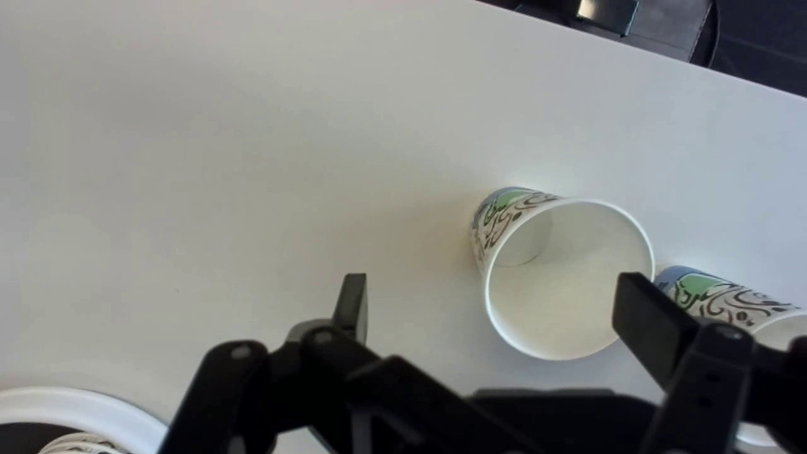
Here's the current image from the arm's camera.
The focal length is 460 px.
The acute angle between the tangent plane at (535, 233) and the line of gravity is 87°.
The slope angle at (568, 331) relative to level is 89°.
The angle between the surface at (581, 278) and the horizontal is 89°.
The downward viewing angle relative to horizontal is 75°.
